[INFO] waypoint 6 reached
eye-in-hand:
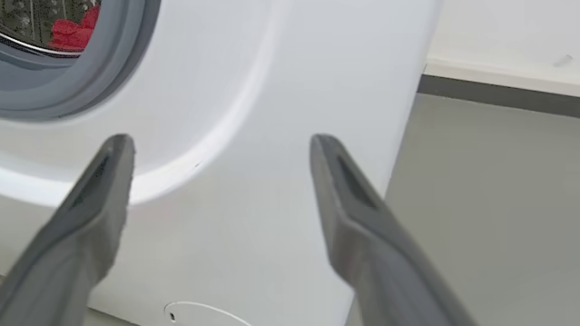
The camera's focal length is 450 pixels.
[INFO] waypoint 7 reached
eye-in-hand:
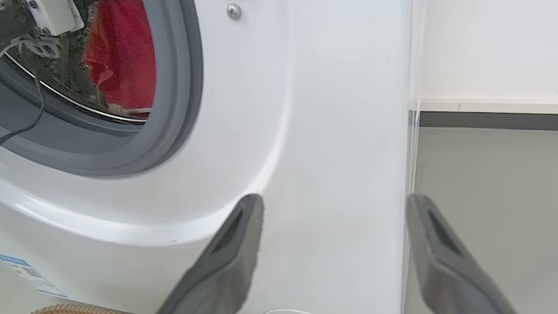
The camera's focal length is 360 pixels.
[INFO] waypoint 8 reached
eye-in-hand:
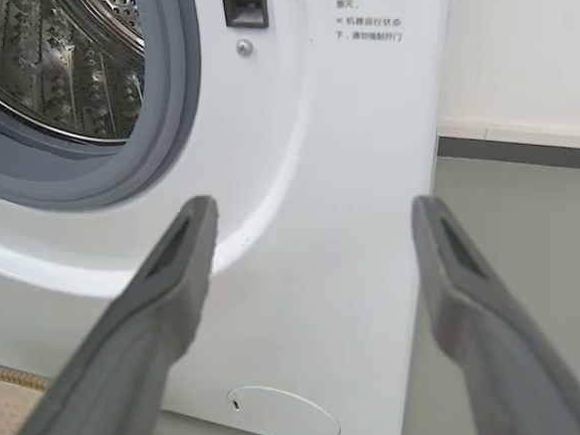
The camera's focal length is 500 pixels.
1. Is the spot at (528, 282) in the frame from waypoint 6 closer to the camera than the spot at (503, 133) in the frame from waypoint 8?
Yes
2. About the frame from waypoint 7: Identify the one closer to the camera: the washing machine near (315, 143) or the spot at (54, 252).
The washing machine near (315, 143)
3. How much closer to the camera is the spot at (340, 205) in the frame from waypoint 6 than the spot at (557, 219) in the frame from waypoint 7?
47.7 cm
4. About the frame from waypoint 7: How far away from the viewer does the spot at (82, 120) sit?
45.1 cm
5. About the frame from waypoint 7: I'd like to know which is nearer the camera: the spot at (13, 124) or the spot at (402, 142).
The spot at (402, 142)
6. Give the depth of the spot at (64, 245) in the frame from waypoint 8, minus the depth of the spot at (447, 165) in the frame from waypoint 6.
-33.4 cm
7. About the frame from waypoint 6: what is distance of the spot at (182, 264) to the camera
38.2 cm
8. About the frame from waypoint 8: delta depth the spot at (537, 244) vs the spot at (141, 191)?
37.7 cm
